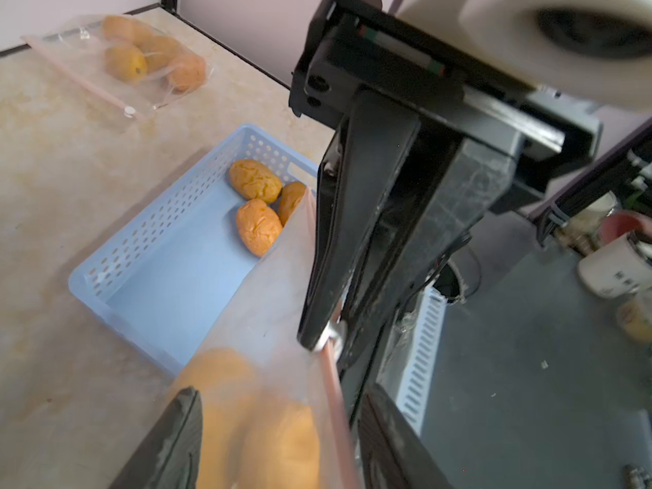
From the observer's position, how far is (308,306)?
11.9 cm

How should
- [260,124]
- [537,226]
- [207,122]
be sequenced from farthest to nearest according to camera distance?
[537,226], [260,124], [207,122]

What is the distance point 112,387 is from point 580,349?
0.715 meters

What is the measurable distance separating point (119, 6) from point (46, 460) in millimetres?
838

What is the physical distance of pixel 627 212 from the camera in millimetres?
822

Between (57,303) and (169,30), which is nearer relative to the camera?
(57,303)

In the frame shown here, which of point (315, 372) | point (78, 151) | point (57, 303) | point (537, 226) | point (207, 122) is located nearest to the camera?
point (315, 372)

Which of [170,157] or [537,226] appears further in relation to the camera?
[537,226]

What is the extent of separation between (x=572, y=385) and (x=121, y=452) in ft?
2.078

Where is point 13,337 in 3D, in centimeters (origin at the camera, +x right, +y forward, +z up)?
(-32.6, 32.6, -9.1)

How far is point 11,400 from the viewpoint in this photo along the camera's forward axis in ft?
0.998

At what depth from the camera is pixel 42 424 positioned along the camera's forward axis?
30.7 centimetres

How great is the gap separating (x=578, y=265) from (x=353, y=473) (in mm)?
860

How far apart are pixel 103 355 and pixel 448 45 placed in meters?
0.409

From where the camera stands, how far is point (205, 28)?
0.819m

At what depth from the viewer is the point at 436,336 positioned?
1.818 feet

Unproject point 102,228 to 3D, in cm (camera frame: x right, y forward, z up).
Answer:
(-29.7, 42.2, 2.0)

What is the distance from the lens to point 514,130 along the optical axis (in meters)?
0.116

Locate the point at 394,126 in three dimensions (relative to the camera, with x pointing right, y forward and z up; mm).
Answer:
(20, 109, 35)

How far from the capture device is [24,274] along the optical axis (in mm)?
357

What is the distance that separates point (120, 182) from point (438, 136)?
0.491 metres

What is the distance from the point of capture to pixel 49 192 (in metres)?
0.414

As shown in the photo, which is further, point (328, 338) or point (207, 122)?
point (207, 122)
